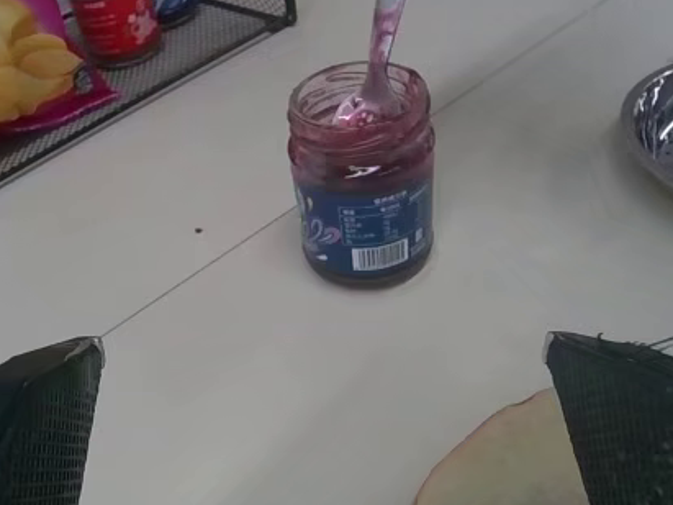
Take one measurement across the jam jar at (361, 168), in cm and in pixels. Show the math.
True size: about 8.9 cm
Edge pixels: (361, 63), (361, 286)
Size in pixels = 286 - 63 = 223 px
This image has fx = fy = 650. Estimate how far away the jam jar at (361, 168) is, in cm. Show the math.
Distance = focal length * true size / size in pixels = 650 * 8.9 / 223 = 25.9 cm
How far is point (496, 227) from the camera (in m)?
0.29
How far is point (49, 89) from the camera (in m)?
0.40
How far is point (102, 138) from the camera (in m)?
0.41
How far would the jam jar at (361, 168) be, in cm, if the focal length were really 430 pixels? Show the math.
Distance = focal length * true size / size in pixels = 430 * 8.9 / 223 = 17.2 cm
